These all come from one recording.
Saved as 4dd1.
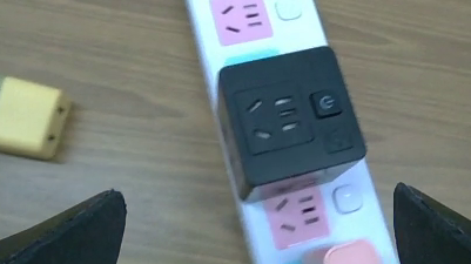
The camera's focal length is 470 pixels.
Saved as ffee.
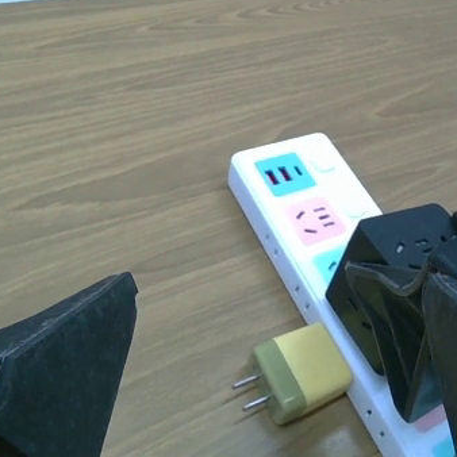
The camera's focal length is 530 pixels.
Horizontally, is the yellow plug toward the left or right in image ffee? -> right
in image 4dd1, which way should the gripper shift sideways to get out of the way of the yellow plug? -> right
